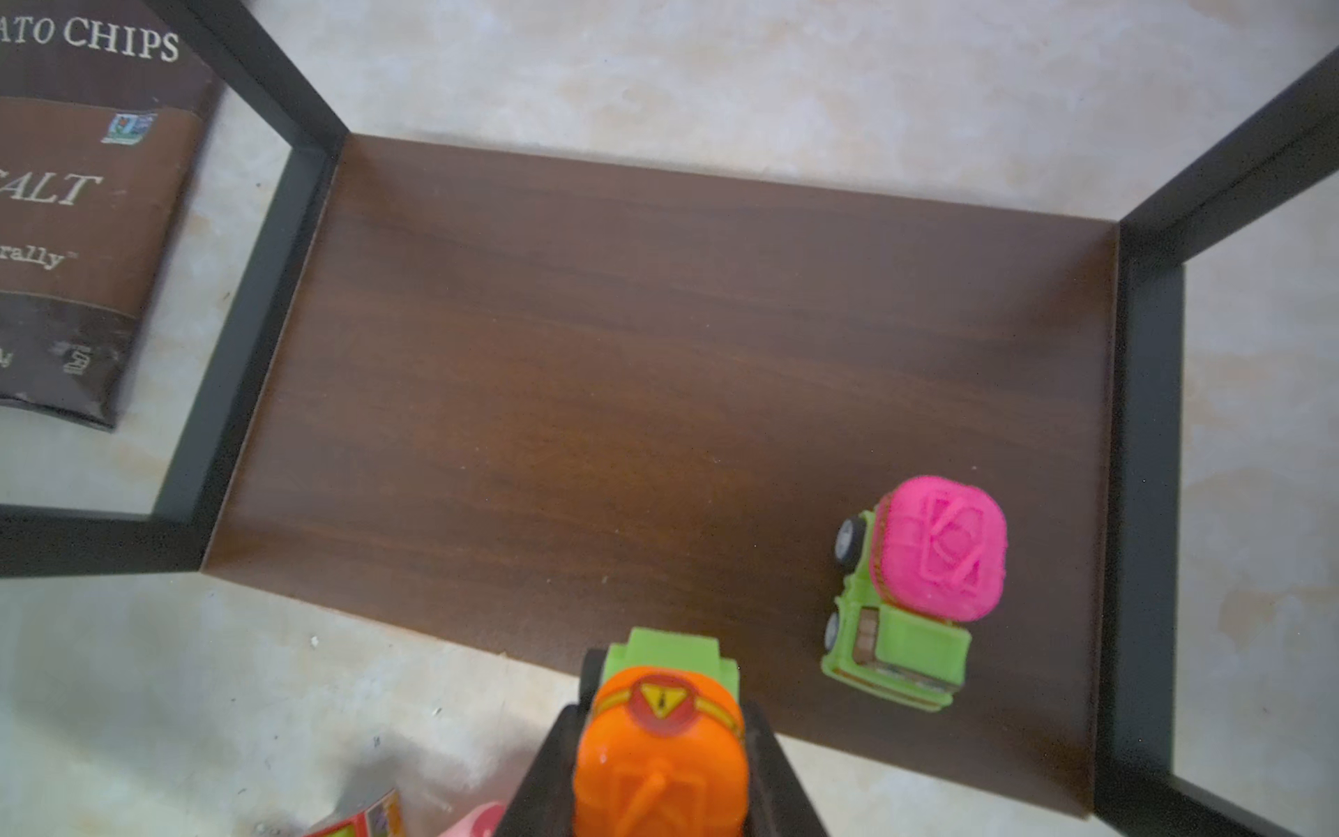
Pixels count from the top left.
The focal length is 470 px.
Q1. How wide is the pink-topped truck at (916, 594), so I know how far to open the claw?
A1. Maybe 3.9 cm.

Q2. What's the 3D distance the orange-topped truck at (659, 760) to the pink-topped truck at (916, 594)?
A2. About 7.0 cm.

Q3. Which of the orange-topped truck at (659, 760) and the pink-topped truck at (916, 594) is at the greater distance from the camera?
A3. The pink-topped truck is further.

